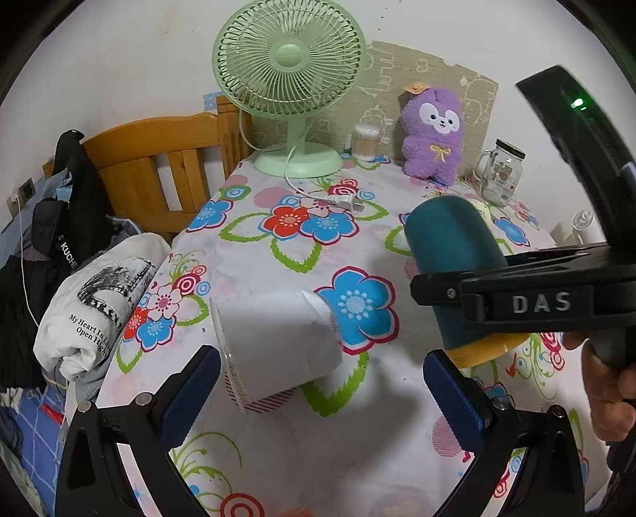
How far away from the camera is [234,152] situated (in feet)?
1.589

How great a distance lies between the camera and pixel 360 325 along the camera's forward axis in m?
0.208

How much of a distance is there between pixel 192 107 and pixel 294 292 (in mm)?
583

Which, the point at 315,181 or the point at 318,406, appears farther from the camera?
the point at 315,181

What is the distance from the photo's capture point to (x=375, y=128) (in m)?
0.448

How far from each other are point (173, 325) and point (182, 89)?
0.569 metres

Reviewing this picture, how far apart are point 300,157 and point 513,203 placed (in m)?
0.531

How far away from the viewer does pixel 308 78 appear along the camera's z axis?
25.1cm

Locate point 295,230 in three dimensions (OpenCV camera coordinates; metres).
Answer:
(-0.030, -0.058, 0.295)

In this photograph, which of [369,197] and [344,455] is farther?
[369,197]

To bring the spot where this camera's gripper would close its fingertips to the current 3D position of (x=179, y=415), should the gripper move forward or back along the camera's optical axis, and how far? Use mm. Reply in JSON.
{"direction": "back", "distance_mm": 64}

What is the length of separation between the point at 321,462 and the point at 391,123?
59.5 cm

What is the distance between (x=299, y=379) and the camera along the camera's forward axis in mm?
138

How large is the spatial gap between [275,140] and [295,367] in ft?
1.750

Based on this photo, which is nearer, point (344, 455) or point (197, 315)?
point (344, 455)

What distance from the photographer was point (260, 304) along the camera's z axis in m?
0.139

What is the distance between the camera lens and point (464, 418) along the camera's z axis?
66mm

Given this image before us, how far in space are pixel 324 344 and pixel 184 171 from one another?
2.009ft

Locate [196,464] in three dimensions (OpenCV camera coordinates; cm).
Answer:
(-8.6, 13.0, 11.7)

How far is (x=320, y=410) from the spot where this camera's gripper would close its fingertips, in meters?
0.066

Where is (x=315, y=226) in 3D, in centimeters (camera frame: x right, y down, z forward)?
(-0.5, -6.4, 30.1)

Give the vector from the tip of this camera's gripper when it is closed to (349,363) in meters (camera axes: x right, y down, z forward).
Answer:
(0.024, 0.033, 0.053)

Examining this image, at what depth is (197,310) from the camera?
0.680 feet

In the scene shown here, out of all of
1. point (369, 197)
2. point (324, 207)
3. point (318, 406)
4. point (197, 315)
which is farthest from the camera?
point (369, 197)

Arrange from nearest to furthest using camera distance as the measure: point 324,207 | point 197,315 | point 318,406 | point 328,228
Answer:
1. point 318,406
2. point 197,315
3. point 328,228
4. point 324,207

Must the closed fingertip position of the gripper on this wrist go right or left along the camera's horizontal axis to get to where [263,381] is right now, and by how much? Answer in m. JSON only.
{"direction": "left", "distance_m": 0.030}

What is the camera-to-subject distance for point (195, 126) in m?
0.430
